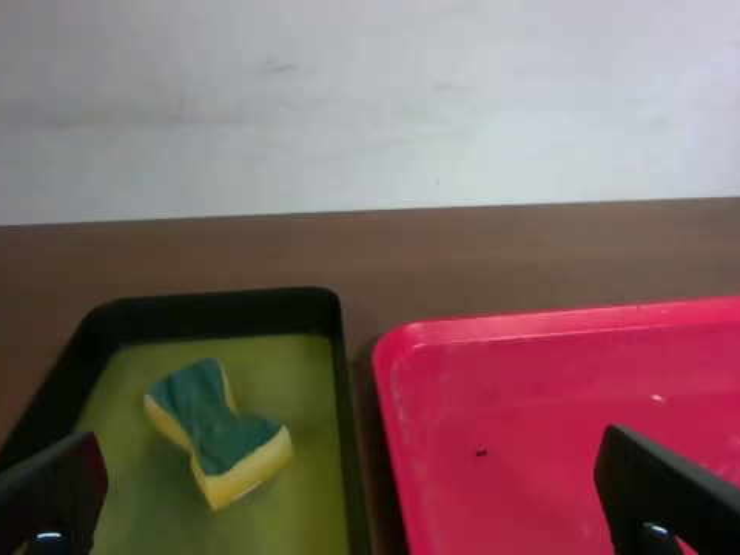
Q1. How much further along its pointing direction must the tool tip go to reach the level of the sponge seen at (238, 446)?
Options: 0.081m | 0.136m
A1. 0.136m

Q2. How far should you strafe to line up with the sponge seen at (238, 446)?
Options: left 0.063m | right 0.063m
A2. left 0.063m

